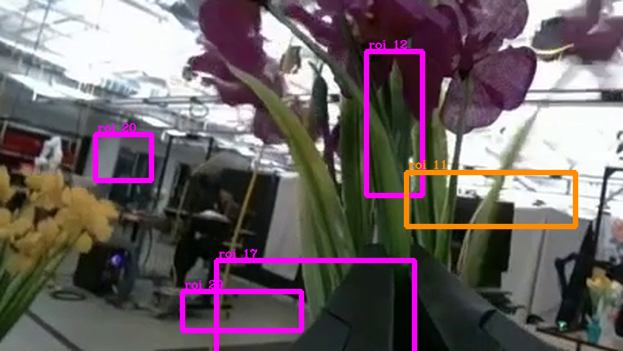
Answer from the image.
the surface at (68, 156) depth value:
5.0 m.
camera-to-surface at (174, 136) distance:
5.3 m.
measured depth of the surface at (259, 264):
5.8 m.
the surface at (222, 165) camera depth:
5.1 m.
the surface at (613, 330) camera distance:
2.6 m.
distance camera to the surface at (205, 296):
5.2 m.
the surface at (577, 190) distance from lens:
3.9 m.
